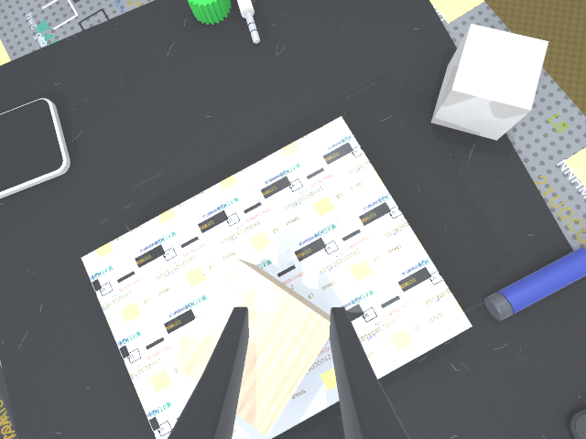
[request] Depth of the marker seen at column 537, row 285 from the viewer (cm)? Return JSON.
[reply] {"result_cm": 26.3}
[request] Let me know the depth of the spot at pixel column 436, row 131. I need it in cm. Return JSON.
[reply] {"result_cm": 30.7}
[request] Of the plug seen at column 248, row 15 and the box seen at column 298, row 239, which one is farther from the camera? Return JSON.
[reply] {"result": "plug"}
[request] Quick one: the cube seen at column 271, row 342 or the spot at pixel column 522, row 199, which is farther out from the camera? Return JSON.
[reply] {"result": "spot at pixel column 522, row 199"}
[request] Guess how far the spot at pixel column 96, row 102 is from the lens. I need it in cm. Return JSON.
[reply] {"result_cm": 33.7}
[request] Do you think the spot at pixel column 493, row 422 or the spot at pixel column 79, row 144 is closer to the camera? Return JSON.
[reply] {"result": "spot at pixel column 493, row 422"}
